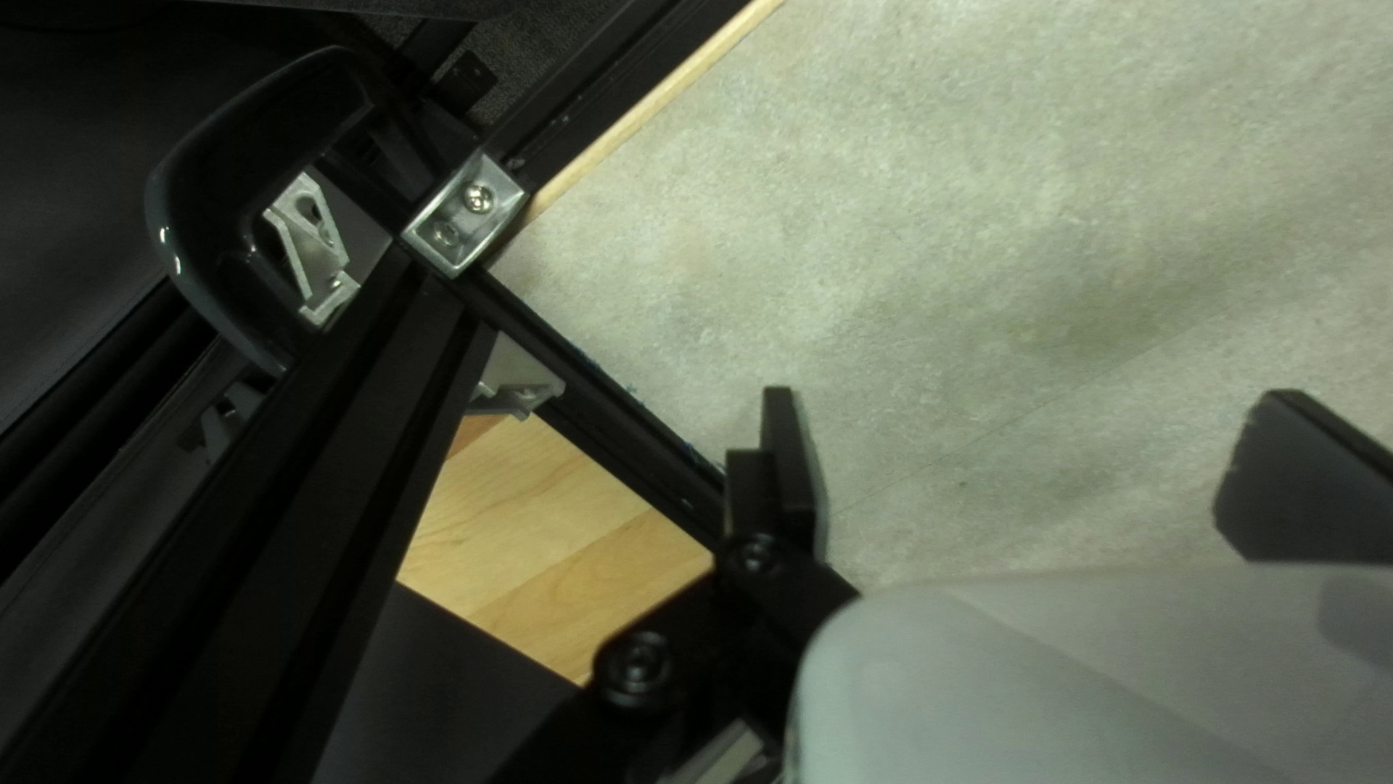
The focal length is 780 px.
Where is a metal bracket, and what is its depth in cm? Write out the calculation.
Pixel: (476, 202)
Edges: (426, 258), (505, 171)
Size in pixels = √((505 - 426)² + (258 - 171)²) = 118 px
Real size ≈ 3.4 cm
Depth = focal length · real size / size in pixels = 780 · 3.4 / 118 = 22.5 cm
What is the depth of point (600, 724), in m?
0.092
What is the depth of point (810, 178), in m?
0.229
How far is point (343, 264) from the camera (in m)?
0.204
